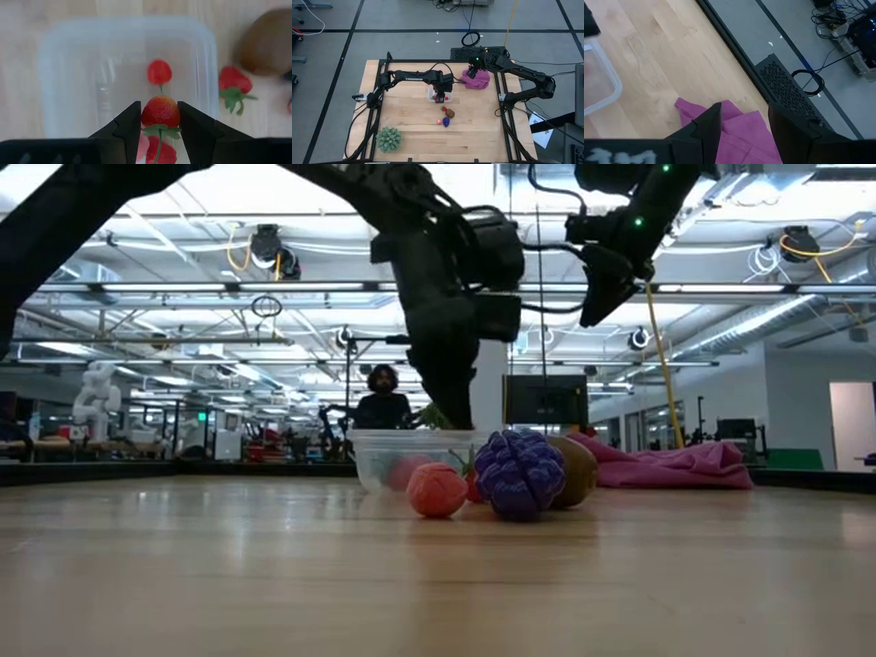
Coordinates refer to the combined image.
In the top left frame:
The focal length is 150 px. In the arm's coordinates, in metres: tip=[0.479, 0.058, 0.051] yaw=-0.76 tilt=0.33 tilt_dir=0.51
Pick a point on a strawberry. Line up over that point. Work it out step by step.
Strawberry: pixel (159, 111)
Where the gripper would land: (161, 109)
Gap right in the picture ≈ -0.003 m
Gap up in the picture ≈ 0.002 m
Picture right, in the arm's axes = (cos(yaw), sin(yaw)) = (cos(-0.76), sin(-0.76)) = (0.725, -0.689)
Picture up, in the arm's axes = (-sin(yaw), cos(yaw)) = (0.689, 0.725)
Move = gap right × picture right + gap up × picture up = -0.003 × (0.725, -0.689) + 0.002 × (0.689, 0.725) = (-0.001, 0.004) m
Goal = tip + move = (0.479, 0.058) + (-0.001, 0.004) = (0.478, 0.062) m
Length of the move = √((-0.001)² + 0.004²) = 0.004 m
Already lined up (within 0.02 m)? 0.004 < 0.02, so yes
